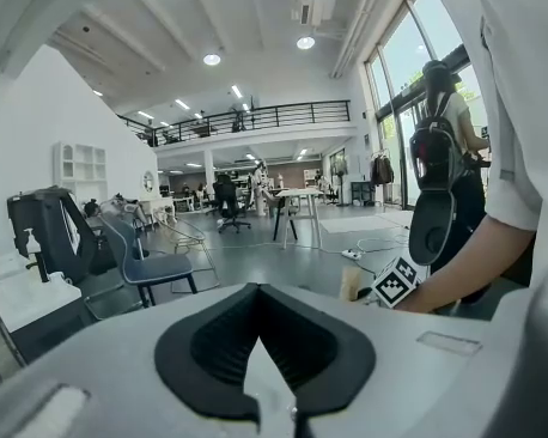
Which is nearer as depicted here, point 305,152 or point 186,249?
point 186,249

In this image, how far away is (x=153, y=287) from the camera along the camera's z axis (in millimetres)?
1494

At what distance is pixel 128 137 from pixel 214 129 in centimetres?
345.4

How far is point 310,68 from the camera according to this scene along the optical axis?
5.133 m

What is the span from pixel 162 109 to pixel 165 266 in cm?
929.7

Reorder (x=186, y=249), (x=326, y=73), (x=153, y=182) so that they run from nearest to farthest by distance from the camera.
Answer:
(x=186, y=249), (x=153, y=182), (x=326, y=73)

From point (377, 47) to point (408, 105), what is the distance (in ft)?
6.739

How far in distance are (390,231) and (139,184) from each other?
5338 millimetres

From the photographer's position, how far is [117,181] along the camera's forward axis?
2.868 m

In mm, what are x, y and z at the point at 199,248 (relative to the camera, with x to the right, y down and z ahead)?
(-1151, 477, 2651)

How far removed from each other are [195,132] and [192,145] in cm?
75.3

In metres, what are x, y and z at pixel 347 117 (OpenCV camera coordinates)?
(2.694, -3.500, 5.610)

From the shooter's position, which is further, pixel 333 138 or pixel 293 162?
pixel 293 162

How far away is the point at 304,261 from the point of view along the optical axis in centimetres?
207.3

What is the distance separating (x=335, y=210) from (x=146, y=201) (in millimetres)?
4991

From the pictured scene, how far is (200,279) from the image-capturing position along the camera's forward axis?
1730 millimetres

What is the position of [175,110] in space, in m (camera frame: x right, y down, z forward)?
(-4.897, -5.390, 7.182)

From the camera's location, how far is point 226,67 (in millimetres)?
5083

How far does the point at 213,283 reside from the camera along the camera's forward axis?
5.454ft

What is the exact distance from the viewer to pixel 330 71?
5.144 metres

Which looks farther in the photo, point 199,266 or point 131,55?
point 131,55

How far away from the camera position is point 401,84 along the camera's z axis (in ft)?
10.057

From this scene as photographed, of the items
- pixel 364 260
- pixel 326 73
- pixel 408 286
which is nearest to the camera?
pixel 408 286
